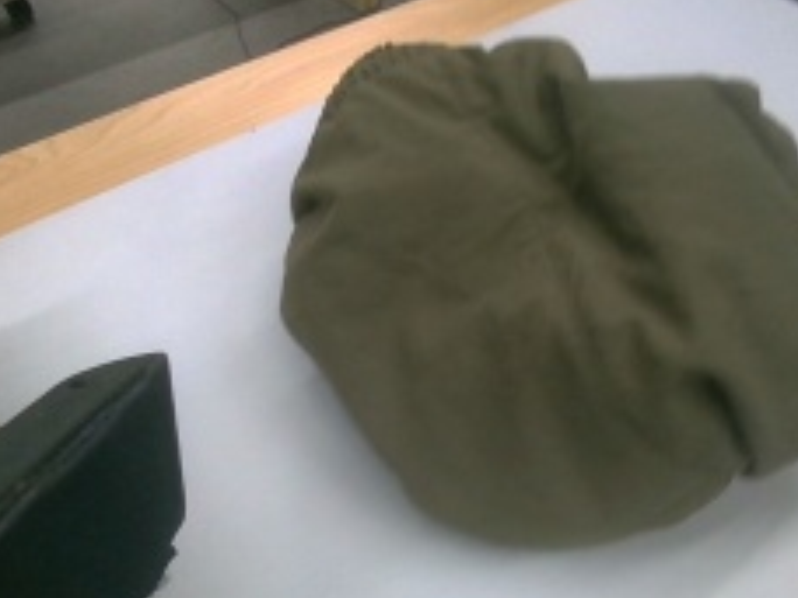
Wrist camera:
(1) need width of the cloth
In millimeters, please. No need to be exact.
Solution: 197
